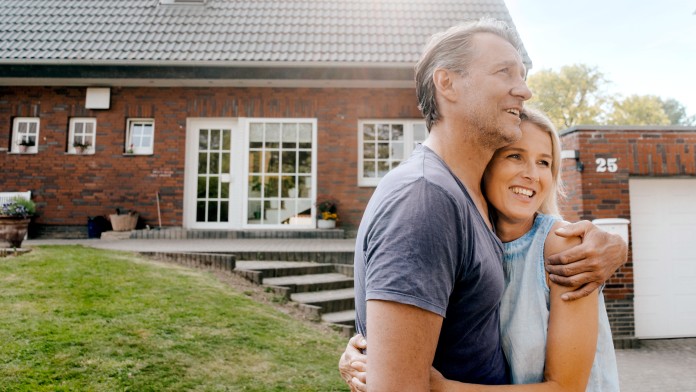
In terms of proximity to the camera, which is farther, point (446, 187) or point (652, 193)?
point (652, 193)

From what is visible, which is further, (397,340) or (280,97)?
(280,97)

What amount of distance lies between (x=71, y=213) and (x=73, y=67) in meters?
3.48

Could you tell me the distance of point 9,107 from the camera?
34.0ft

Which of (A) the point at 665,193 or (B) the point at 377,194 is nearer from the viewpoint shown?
(B) the point at 377,194

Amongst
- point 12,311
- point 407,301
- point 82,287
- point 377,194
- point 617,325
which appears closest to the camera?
point 407,301

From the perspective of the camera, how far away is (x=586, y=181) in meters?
6.29

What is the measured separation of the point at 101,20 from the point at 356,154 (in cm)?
755

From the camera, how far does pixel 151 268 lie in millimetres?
6113

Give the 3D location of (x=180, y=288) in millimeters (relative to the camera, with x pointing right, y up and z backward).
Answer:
(-2112, -1166, -5336)

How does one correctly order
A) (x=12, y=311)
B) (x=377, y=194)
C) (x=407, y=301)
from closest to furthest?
(x=407, y=301) < (x=377, y=194) < (x=12, y=311)

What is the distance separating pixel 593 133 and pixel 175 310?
20.3 feet

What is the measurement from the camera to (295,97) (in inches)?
409

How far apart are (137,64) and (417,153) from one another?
10553 millimetres

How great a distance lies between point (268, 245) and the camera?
27.6 feet

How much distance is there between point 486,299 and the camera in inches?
41.0

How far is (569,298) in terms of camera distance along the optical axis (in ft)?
3.81

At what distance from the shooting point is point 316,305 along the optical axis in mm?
5656

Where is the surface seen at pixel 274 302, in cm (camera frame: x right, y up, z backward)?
(-99, -143, -568)

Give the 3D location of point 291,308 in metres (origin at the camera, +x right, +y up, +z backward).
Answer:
(-0.75, -1.49, -5.59)

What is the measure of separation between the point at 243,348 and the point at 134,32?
973 centimetres

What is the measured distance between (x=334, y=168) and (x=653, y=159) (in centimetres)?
632

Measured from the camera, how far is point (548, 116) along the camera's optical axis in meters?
1.58
